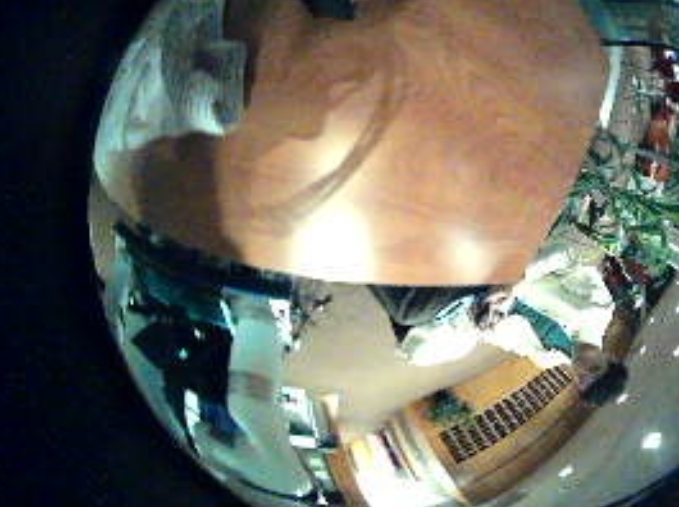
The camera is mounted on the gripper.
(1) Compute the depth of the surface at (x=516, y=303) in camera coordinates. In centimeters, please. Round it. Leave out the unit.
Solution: 56
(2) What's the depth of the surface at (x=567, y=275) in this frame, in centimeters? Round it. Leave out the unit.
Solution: 38
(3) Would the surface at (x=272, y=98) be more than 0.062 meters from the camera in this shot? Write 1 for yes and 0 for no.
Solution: 1
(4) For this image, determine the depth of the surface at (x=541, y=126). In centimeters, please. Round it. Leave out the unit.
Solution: 12
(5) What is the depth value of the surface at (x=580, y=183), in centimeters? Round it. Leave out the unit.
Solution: 25
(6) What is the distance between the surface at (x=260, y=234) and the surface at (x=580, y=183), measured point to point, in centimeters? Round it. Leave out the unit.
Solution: 86
